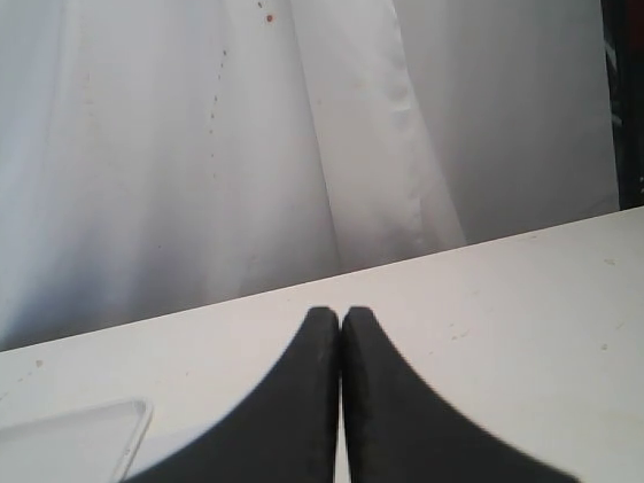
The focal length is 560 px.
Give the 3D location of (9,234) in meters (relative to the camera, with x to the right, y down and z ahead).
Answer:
(-0.447, -0.010, 0.826)

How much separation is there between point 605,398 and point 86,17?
2.321 ft

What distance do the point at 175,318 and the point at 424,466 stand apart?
2.302 ft

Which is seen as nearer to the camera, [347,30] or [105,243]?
[347,30]

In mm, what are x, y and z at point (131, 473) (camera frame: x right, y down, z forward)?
(-159, 194, 487)

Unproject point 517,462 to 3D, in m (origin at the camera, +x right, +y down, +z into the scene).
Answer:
(0.021, 0.024, 0.062)

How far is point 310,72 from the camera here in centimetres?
72.4

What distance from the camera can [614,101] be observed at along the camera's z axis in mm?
732

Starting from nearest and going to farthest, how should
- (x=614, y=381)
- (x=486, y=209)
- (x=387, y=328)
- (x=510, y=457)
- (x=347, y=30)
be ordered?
1. (x=510, y=457)
2. (x=614, y=381)
3. (x=387, y=328)
4. (x=347, y=30)
5. (x=486, y=209)

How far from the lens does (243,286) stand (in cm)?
83.9

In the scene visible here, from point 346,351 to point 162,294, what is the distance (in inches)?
31.06

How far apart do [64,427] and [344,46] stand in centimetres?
52.6

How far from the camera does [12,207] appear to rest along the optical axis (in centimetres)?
81.0

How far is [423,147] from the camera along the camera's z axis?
0.750m

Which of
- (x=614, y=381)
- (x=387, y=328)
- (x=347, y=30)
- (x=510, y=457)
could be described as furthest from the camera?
(x=347, y=30)

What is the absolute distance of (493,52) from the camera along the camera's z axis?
723 millimetres

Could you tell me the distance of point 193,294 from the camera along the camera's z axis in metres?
0.845

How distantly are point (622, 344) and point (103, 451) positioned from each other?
18.03 inches

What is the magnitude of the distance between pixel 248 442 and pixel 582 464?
14.97 inches

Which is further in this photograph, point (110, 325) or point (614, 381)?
point (110, 325)

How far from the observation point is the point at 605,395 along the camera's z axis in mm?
426

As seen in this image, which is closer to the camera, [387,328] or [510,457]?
[510,457]

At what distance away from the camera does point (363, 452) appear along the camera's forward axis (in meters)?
0.068
